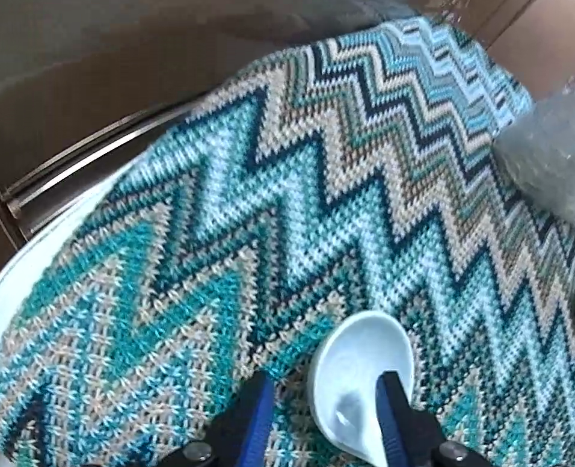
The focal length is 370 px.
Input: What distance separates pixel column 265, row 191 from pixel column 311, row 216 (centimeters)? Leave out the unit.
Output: 2.3
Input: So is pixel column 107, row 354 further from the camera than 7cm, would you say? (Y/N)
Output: Y
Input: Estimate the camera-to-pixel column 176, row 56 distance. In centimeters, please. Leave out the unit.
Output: 19.2
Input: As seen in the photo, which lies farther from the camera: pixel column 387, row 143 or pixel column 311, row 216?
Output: pixel column 387, row 143
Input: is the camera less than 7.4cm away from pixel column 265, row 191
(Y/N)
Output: N
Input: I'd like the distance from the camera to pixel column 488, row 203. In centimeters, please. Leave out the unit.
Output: 22.7
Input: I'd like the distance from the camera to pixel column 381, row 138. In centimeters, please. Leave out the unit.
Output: 21.5
